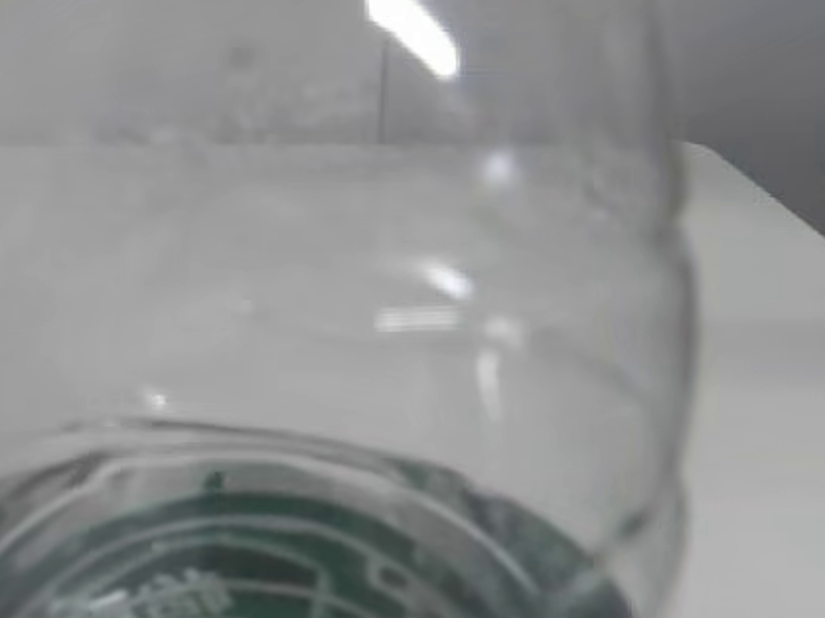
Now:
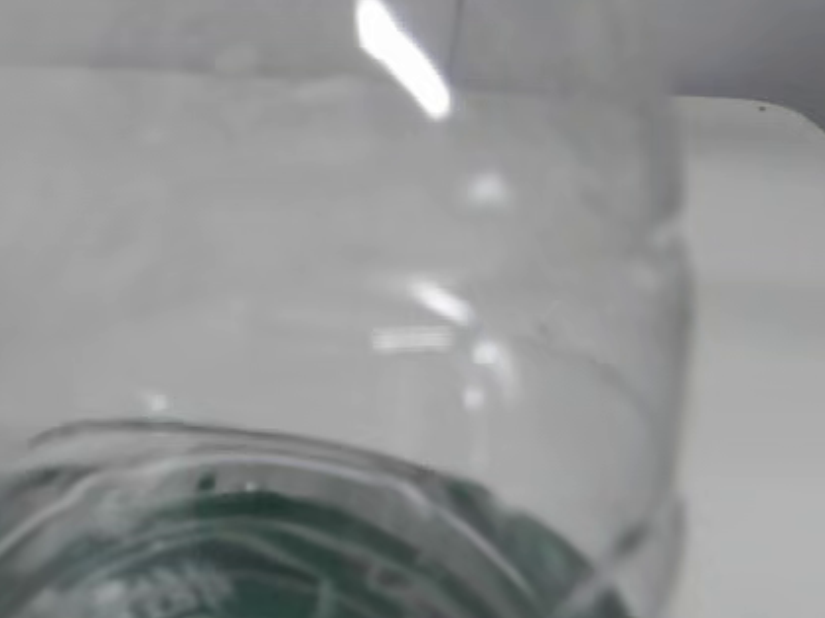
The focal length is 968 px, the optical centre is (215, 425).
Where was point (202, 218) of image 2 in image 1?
[144, 297]
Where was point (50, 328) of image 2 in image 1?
[1, 422]
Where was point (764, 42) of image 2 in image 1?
[672, 83]
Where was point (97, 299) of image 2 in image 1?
[46, 388]
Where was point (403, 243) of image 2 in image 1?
[338, 309]
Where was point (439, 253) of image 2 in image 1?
[372, 317]
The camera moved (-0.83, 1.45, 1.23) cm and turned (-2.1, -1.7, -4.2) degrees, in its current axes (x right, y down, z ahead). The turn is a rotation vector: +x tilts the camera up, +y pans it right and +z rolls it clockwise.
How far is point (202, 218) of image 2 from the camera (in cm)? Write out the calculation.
Match in image 1: (144, 297)
Lens distortion: small
Corrected for the turn = (144, 297) rotated by (2.1, 1.7, 4.2) degrees = (183, 257)
Shift in y = 257 - 218 = 39 px
Pixels from centre = 257 - 425 = -168 px
Depth = (focal length * move down - pixels from centre * move ahead) / shift = (968 * 1.45 - (-168) * 1.23) / 39 = (1403.6 - (-206.64)) / 39 = 1610.24 / 39 = 41.3 cm
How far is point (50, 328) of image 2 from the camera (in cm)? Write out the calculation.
Match in image 1: (1, 422)
Lens distortion: small
Corrected for the turn = (1, 422) rotated by (2.1, 1.7, 4.2) degrees = (33, 372)
Shift in y = 372 - 328 = 44 px
Pixels from centre = 372 - 425 = -53 px
Depth = (focal length * move down - pixels from centre * move ahead) / shift = (968 * 1.45 - (-53) * 1.23) / 44 = (1403.6 - (-65.19)) / 44 = 1468.79 / 44 = 33.4 cm
